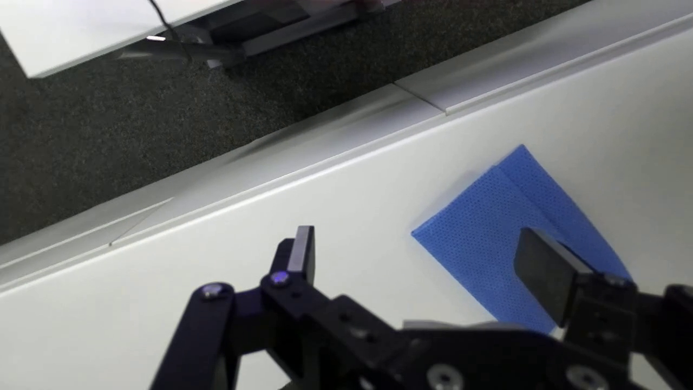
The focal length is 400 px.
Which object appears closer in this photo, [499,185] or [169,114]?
[499,185]

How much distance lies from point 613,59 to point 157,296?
505mm

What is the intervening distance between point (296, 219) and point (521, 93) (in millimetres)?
243

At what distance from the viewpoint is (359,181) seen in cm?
38.6

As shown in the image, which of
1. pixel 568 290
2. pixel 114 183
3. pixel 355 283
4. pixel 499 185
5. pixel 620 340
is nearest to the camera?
pixel 620 340

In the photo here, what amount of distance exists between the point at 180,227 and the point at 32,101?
139.3 centimetres

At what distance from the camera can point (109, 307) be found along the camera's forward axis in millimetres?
445

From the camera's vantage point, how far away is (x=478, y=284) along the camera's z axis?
402mm

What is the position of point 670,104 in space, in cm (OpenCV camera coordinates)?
(28.6, -8.1, 35.1)

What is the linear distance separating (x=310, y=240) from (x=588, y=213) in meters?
0.346

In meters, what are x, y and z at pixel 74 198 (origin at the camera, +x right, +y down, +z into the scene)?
(-1.028, 0.010, 1.492)

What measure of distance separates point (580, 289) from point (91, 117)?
162.6 centimetres

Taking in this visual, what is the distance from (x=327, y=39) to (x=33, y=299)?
1.074 metres

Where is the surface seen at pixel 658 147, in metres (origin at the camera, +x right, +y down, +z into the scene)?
(0.285, -0.045, 0.364)

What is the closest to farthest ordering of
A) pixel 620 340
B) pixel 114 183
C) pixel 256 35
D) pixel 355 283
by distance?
pixel 620 340 → pixel 355 283 → pixel 256 35 → pixel 114 183

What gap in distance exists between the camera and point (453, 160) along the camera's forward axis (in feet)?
1.227

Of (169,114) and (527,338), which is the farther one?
(169,114)

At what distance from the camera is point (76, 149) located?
56.33 inches

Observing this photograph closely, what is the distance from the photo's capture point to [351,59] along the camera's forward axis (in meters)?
1.291

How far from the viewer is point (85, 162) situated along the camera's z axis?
1.445 meters

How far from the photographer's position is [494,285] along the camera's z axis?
0.401 metres

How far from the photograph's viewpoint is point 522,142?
0.366 metres

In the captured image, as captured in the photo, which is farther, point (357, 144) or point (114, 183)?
point (114, 183)
